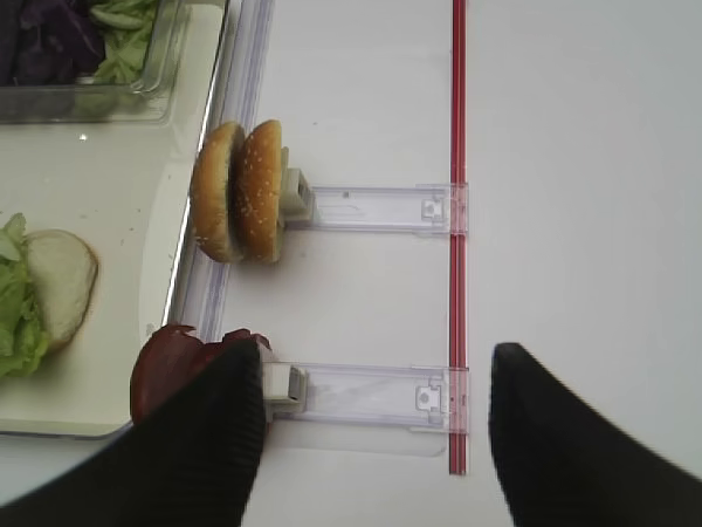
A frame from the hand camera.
Prompt: Could you tell me how far to the left or right the tray located at column 108, row 182 is from the fingers? Measure in centimetres. Return JSON. Count right as positive.
Response: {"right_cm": -20.0}

Prompt: Robot self-check: advance 14 cm in gripper direction; still short of the tray located at column 108, row 182? Return JSON.
Response: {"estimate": true}

